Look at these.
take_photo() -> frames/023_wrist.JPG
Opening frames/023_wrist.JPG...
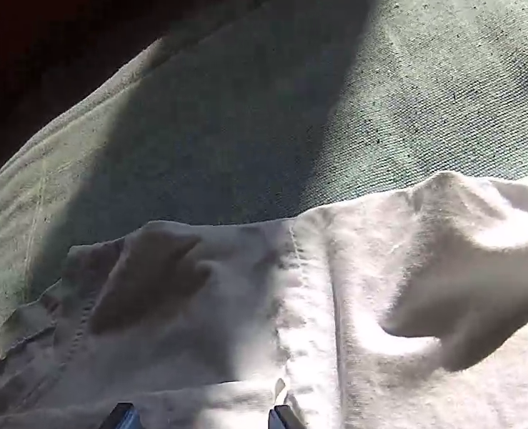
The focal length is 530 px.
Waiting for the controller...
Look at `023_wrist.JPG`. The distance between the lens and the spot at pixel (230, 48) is 333 mm.
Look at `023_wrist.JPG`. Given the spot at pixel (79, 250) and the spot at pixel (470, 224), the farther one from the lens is the spot at pixel (79, 250).
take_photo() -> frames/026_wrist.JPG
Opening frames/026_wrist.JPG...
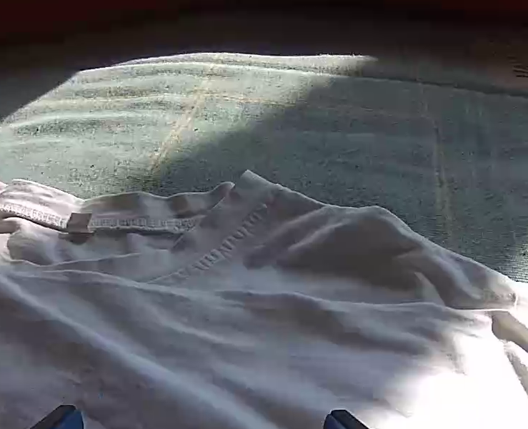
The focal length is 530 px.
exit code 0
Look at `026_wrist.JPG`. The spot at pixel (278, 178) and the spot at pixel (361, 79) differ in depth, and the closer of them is the spot at pixel (278, 178).
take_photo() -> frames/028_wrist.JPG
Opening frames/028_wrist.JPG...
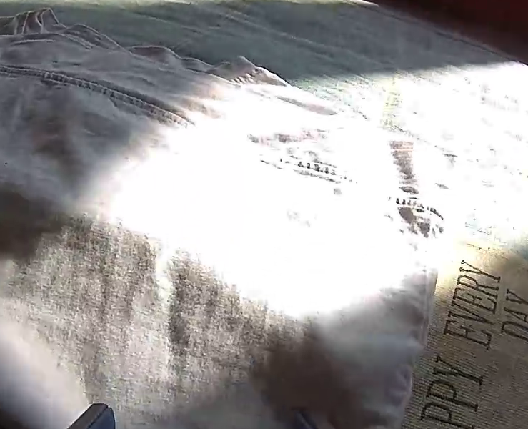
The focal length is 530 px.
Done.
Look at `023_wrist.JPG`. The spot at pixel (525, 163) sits 191 mm from the camera.
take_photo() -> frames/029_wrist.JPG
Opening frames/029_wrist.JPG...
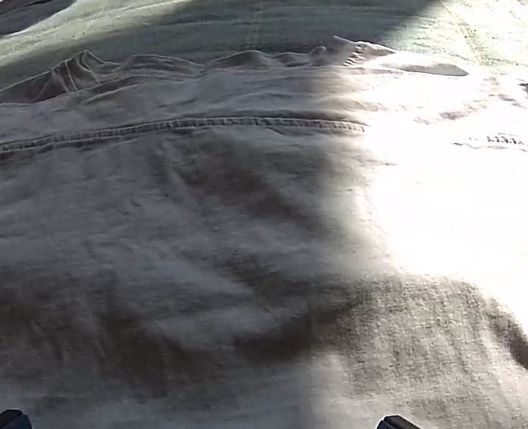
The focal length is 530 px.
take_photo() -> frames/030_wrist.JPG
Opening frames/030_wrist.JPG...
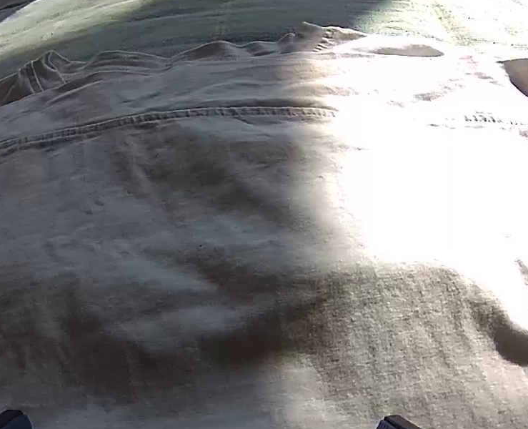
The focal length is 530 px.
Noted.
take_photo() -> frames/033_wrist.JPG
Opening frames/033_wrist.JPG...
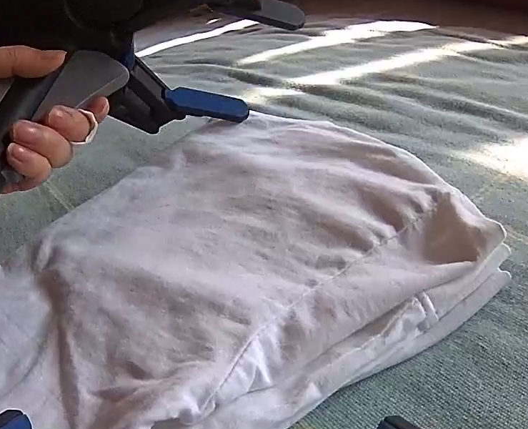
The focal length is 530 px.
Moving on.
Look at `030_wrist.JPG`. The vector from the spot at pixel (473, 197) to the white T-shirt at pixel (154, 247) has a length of 127 mm.
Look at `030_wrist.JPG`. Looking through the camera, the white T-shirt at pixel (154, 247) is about 197 mm away.
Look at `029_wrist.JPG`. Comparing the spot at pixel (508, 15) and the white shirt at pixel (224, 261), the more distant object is the spot at pixel (508, 15).
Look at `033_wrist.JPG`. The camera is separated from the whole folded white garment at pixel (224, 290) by 236 mm.
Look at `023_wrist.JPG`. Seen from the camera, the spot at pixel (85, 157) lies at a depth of 359 mm.
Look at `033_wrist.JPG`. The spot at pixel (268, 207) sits 285 mm from the camera.
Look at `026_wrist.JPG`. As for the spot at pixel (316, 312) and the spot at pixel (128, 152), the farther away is the spot at pixel (128, 152).
